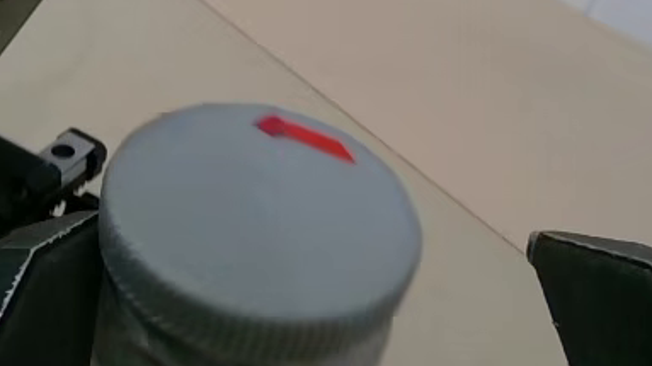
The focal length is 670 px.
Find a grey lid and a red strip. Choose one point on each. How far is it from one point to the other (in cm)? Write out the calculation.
Grey lid: at (259, 235), depth ≈ 9.2 cm
Red strip: at (271, 125), depth ≈ 11.1 cm
Gap across the image ≈ 1.7 cm
Depth gap = 11.1 - 9.2 = 1.9 cm
Distance = √(gap across the image² + depth gap²) = √(1.7² + 1.9²) = 2.5 cm
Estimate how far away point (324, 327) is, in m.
0.089
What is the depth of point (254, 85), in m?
0.394
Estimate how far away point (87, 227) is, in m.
0.090
